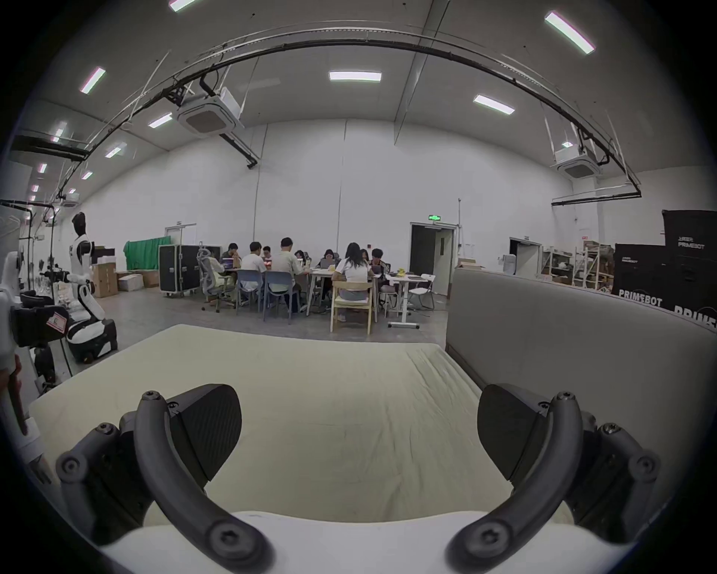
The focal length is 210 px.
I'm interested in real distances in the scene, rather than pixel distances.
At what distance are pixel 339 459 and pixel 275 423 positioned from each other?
0.812 ft

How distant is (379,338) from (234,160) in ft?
23.126

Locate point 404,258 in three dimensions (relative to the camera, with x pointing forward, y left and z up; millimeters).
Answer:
(6022, -1337, 856)

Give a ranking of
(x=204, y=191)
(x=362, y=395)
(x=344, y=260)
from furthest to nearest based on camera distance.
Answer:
(x=204, y=191) → (x=344, y=260) → (x=362, y=395)

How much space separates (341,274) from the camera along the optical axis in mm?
2945

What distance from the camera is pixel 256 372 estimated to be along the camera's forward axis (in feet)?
2.869

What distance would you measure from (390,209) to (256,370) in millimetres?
5748

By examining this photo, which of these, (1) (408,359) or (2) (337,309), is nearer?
(1) (408,359)

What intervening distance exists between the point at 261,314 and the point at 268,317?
229 mm

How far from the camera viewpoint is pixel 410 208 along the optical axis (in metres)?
5.818

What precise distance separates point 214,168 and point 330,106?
4319 mm

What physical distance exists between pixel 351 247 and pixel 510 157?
24.483 feet

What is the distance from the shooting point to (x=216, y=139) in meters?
5.243

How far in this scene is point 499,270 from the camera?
6.193m

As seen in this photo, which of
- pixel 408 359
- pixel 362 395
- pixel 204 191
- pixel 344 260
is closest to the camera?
pixel 362 395

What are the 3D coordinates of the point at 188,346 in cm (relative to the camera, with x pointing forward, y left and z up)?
(99.2, 103.2, -35.7)

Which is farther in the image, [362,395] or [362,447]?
[362,395]

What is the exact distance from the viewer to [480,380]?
2.648 feet

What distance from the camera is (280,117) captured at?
16.376 feet

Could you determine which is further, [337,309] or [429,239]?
[429,239]

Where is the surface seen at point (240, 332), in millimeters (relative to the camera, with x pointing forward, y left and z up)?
(2591, 1608, -606)

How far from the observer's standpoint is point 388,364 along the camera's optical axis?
3.465ft

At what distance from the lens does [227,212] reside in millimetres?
5676
